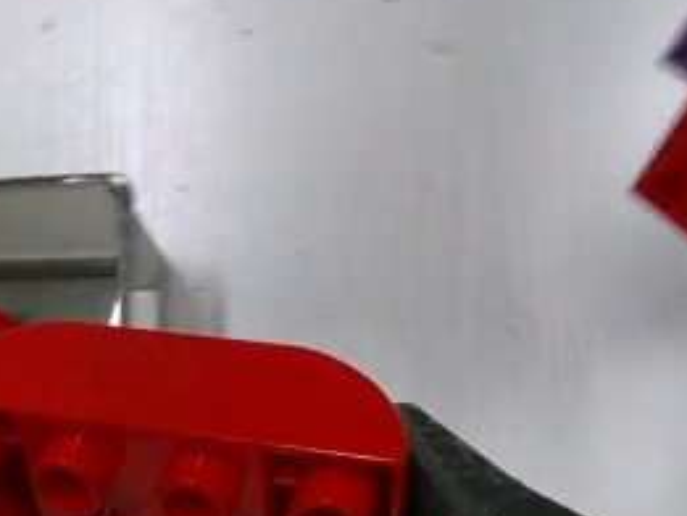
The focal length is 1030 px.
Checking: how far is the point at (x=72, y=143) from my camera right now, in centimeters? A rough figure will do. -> 31 cm
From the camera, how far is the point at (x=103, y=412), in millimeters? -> 122 mm
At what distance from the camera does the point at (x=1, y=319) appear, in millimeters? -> 275 mm
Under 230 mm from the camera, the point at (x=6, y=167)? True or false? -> false
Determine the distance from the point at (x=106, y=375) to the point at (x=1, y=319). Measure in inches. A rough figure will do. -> 6 in
